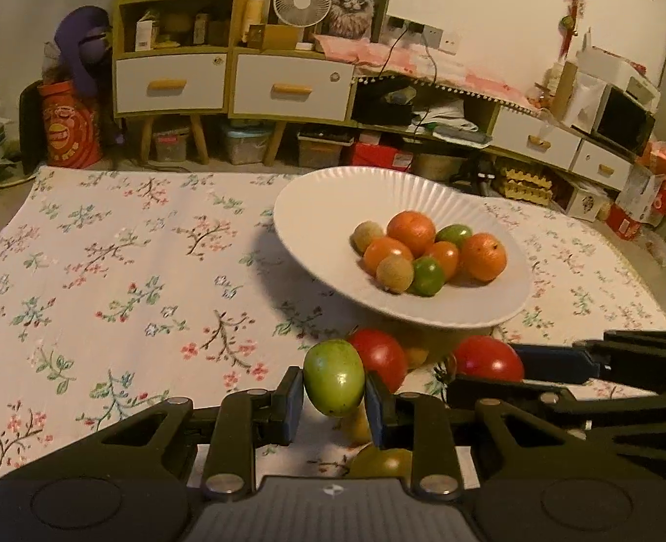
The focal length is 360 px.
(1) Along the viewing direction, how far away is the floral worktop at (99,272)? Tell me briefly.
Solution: 233 mm from the camera.
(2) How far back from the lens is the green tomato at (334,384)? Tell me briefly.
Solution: The depth is 135 mm.
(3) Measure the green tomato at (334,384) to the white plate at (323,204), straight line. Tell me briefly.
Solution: That's roughly 199 mm.
